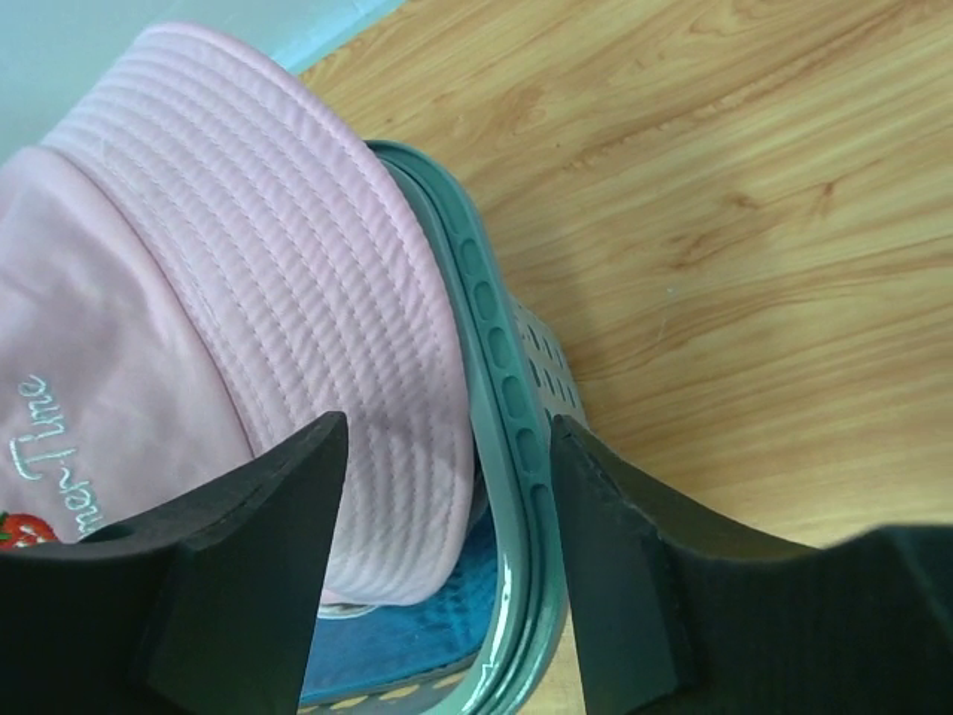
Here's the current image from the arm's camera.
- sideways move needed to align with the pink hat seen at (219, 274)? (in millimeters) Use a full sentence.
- The left/right gap between the gripper fingers and the pink hat seen at (219, 274) measures 65 mm left.
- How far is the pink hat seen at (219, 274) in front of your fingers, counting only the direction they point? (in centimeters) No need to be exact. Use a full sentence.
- The approach depth from the fingertips to the pink hat seen at (219, 274) is about 4 cm.
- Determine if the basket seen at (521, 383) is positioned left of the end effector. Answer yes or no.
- no
